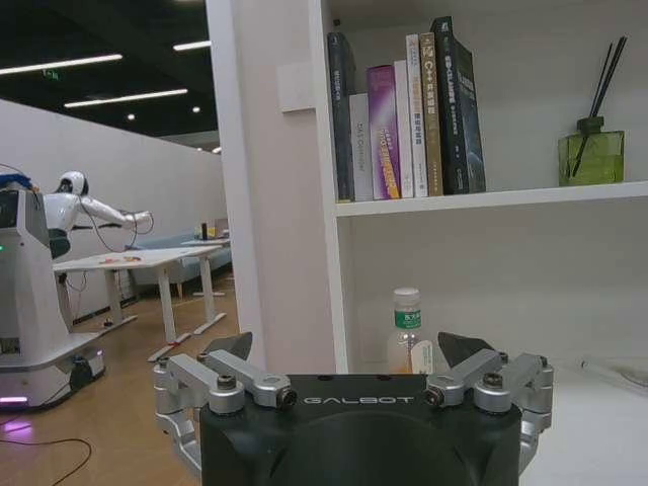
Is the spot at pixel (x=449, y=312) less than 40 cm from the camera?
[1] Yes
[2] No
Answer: [2] No
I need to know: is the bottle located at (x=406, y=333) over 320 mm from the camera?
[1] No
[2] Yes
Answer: [2] Yes
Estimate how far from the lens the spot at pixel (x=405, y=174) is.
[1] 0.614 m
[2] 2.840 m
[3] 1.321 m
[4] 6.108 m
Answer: [1] 0.614 m
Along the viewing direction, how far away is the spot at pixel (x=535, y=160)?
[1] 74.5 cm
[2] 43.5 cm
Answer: [1] 74.5 cm
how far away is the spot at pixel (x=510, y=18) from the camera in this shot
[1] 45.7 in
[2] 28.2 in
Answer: [2] 28.2 in
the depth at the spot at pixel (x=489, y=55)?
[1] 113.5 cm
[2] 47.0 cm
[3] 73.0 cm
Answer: [3] 73.0 cm
